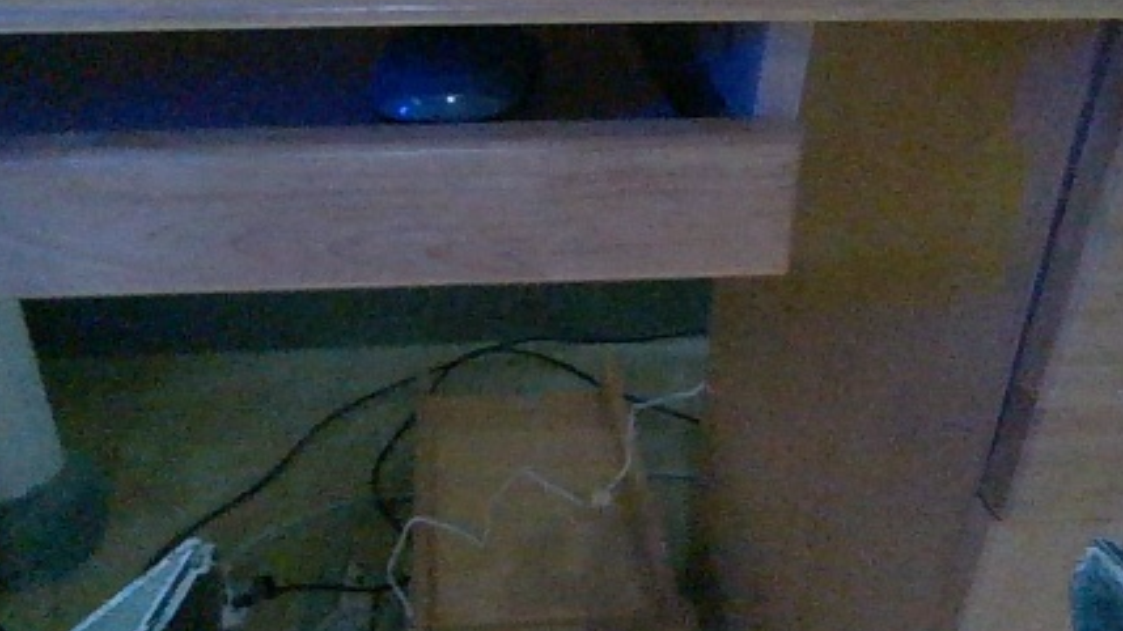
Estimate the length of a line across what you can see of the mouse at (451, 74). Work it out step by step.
True size ≈ 5.1 cm
Edges: (373, 74), (535, 74)
Size in the image = 535 - 373 = 162 px
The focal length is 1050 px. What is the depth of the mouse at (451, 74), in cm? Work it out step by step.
Distance from the camera = focal length * true size / size in the image = 1050 * 5.1 / 162 = 33.1 cm
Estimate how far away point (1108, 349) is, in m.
0.38
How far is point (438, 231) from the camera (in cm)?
32.2
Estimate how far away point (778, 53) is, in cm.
32.0
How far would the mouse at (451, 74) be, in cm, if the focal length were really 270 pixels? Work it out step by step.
Distance from the camera = focal length * true size / size in the image = 270 * 5.1 / 162 = 8.5 cm
